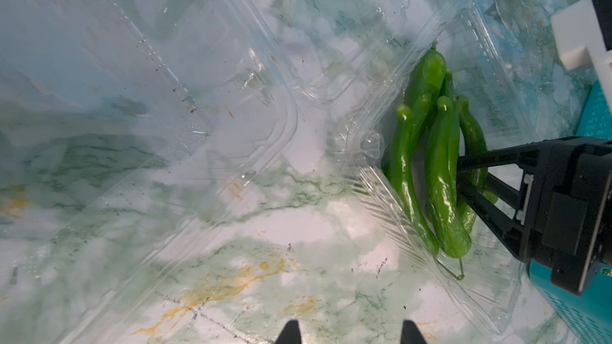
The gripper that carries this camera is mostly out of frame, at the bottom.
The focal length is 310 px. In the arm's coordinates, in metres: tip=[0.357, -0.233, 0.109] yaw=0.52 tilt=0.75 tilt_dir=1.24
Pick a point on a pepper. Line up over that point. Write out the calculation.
Pepper: pixel (455, 242)
Where the gripper would land: (249, 261)
Offset right in the picture ≈ 0.137 m
Offset up in the picture ≈ -0.002 m
Picture right, in the arm's axes = (cos(yaw), sin(yaw)) = (cos(0.52), sin(0.52)) = (0.868, 0.497)
Picture up, in the arm's axes = (-sin(yaw), cos(yaw)) = (-0.497, 0.868)
Move = offset right × picture right + offset up × picture up = 0.137 × (0.868, 0.497) + (-0.002) × (-0.497, 0.868) = (0.120, 0.066) m
Goal = tip + move = (0.357, -0.233) + (0.120, 0.066) = (0.477, -0.167) m
Length of the move = √(0.120² + 0.066²) = 0.137 m
Lined up before moving (within 0.02 m)? 0.137 ≥ 0.02, so no
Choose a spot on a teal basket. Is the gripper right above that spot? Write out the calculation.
Teal basket: pixel (607, 316)
Where the gripper would land: (249, 261)
Offset right in the picture ≈ 0.263 m
Offset up in the picture ≈ -0.068 m
Picture right, in the arm's axes = (cos(yaw), sin(yaw)) = (cos(0.52), sin(0.52)) = (0.868, 0.497)
Picture up, in the arm's axes = (-sin(yaw), cos(yaw)) = (-0.497, 0.868)
Move = offset right × picture right + offset up × picture up = 0.263 × (0.868, 0.497) + (-0.068) × (-0.497, 0.868) = (0.262, 0.072) m
Goal = tip + move = (0.357, -0.233) + (0.262, 0.072) = (0.619, -0.161) m
Length of the move = √(0.262² + 0.072²) = 0.272 m
Lined up (within 0.02 m)? 0.272 ≥ 0.02, so no
